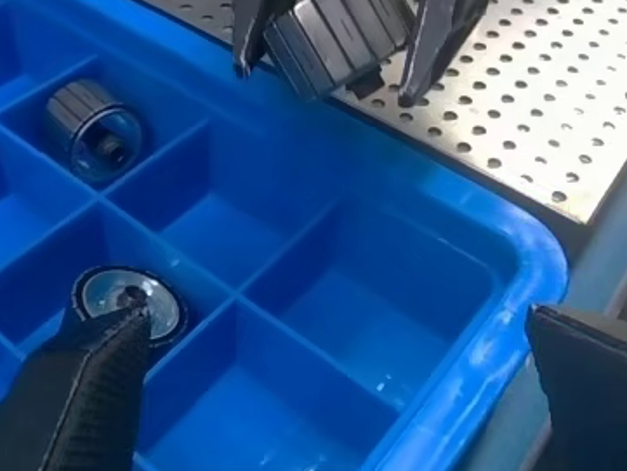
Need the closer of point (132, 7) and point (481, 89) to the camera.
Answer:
Point (132, 7).
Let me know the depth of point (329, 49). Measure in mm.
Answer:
170 millimeters.
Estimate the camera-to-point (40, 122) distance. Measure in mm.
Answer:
248 millimeters.
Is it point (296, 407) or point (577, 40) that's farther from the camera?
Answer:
Point (577, 40).
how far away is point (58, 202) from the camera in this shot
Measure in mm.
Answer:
229 millimeters.
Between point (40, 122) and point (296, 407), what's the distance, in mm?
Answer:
143 millimeters.
